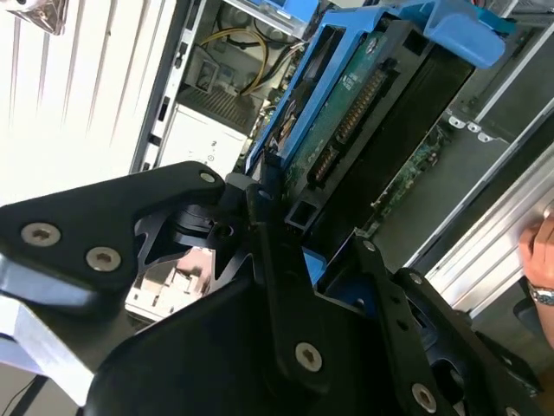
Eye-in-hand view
does pixel (404, 354) exceed 100 mm in distance from the camera
Return a boolean. false
Tell which is farther away: pixel (359, 130) or pixel (499, 341). Answer in a sentence. Ranking pixel (359, 130) and pixel (499, 341) by depth, the farther comes out as pixel (499, 341).
Is pixel (322, 145) more distant from the camera than 200 mm? Return a boolean. false
